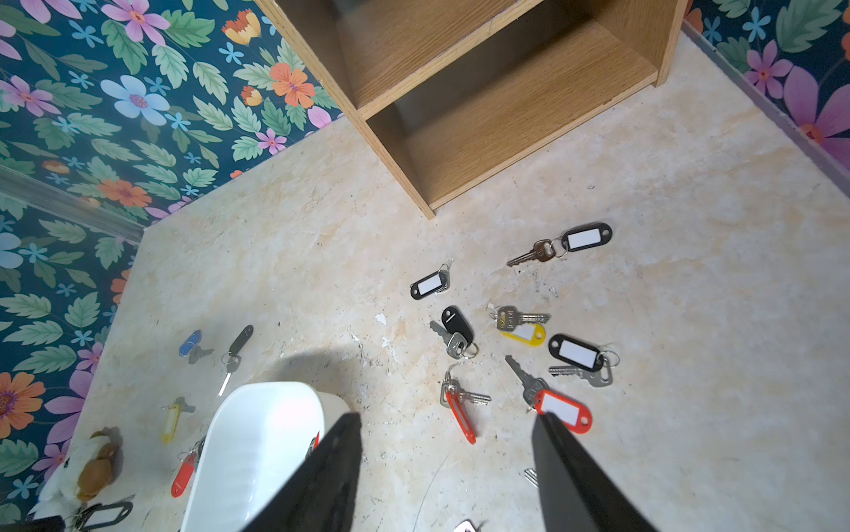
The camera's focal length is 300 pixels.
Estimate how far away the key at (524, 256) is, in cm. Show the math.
True span ≈ 5.2 cm
Opposite edges: (507, 264), (552, 246)
Apparent span = √((552 − 507)² + (264 − 246)²) = 48 px
Distance from the camera = focal length × true span ÷ apparent span = 300 × 5.2 ÷ 48 = 32.5 cm
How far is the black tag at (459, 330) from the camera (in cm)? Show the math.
True span ≈ 4.6 cm
Opposite edges: (444, 309), (469, 343)
Apparent span = √((469 − 444)² + (343 − 309)²) = 42 px
Distance from the camera = focal length × true span ÷ apparent span = 300 × 4.6 ÷ 42 = 32.9 cm
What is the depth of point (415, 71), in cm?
24.2
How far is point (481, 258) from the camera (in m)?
0.353
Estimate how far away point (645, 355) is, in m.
0.258
